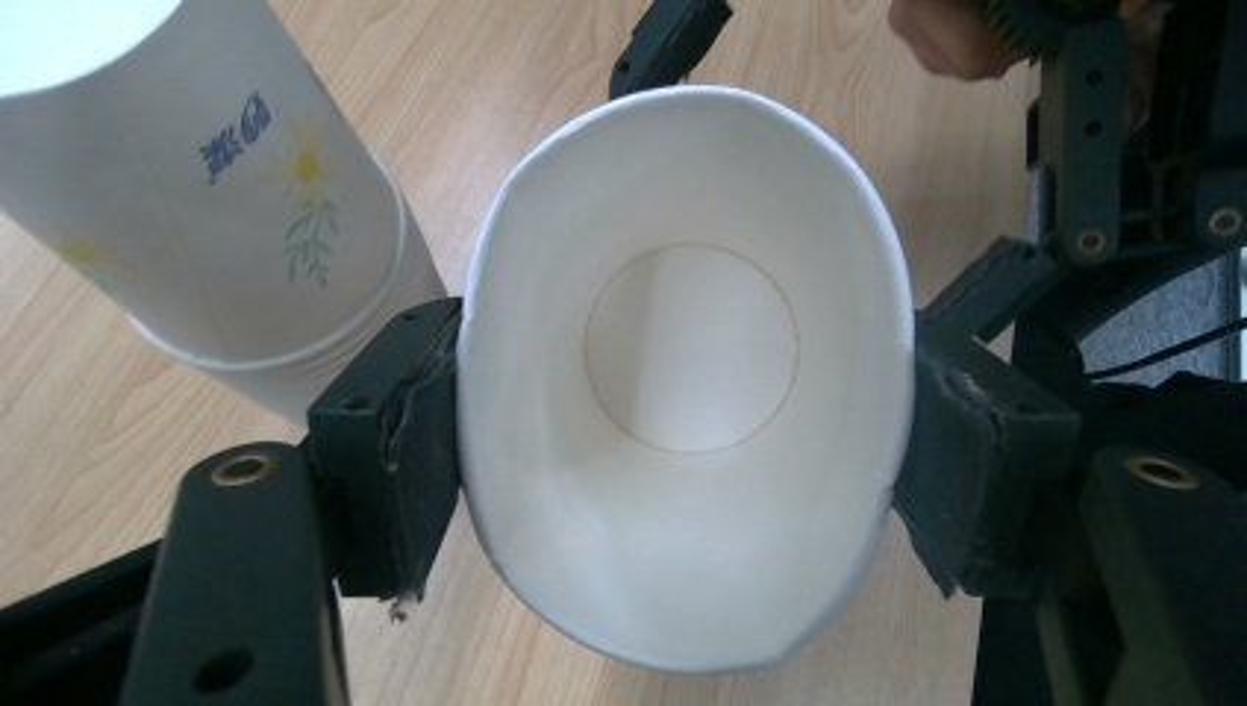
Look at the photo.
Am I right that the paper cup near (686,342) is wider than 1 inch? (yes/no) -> yes
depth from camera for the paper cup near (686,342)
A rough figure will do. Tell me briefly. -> Approximately 5 inches.
